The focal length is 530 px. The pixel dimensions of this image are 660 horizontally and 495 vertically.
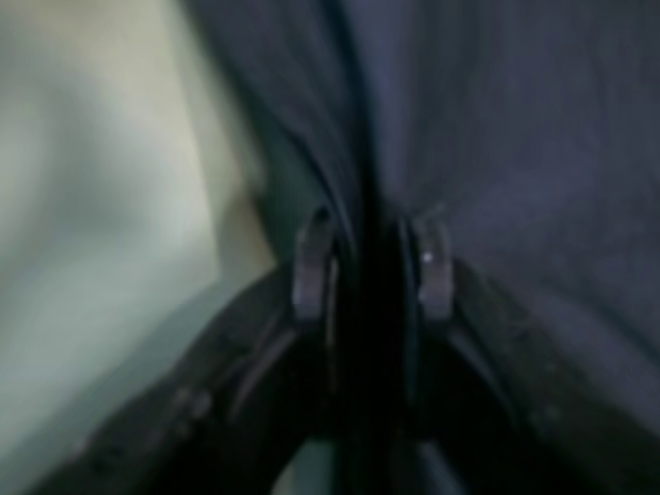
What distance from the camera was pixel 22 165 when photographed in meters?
0.12

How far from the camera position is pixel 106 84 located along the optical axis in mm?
122

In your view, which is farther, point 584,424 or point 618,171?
point 618,171

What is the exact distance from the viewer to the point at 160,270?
0.402ft

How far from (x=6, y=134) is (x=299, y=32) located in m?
0.07

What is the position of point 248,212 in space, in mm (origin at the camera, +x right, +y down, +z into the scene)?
(-18, -8, 124)

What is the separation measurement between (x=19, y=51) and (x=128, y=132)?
2.5cm

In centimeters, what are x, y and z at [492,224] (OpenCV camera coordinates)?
(4.5, -0.6, 14.3)

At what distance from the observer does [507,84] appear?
0.15 meters

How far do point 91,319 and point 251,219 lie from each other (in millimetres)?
41

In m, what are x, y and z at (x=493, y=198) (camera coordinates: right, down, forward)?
(0.046, -0.014, 0.144)

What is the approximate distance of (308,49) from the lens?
12.8cm

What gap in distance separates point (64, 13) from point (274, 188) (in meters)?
0.06

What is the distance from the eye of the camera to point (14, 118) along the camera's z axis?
0.12 m

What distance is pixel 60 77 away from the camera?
119 mm

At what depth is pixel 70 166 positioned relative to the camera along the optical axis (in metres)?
0.12

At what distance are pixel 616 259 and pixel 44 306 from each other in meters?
0.15

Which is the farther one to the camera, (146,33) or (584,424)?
(146,33)

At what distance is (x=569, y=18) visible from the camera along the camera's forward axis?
15.5 centimetres

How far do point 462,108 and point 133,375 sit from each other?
0.11 metres

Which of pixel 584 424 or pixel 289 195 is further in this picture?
pixel 289 195
